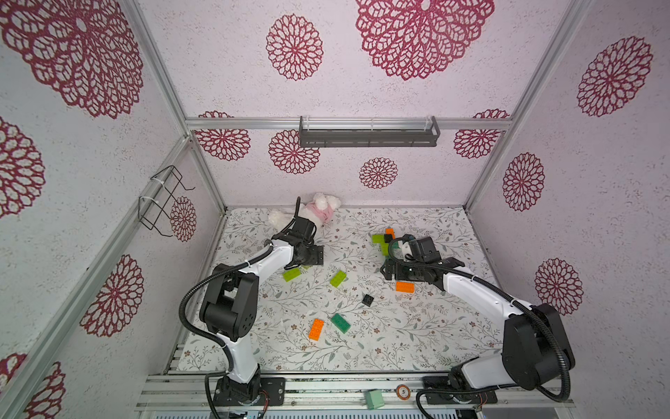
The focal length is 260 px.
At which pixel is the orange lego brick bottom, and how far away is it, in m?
(314, 332), 0.856 m
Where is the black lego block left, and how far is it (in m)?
(367, 300), 0.922 m
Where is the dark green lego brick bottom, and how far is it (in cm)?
(340, 322), 87.7 cm
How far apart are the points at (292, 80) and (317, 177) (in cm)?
39.7
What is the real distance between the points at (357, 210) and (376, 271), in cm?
33.8
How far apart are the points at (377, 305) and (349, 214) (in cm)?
45.4
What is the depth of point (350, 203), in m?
1.273
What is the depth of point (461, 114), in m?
0.944
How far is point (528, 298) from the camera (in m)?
0.907
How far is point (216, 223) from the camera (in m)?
1.242
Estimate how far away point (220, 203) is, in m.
1.232
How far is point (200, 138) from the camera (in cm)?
100.1
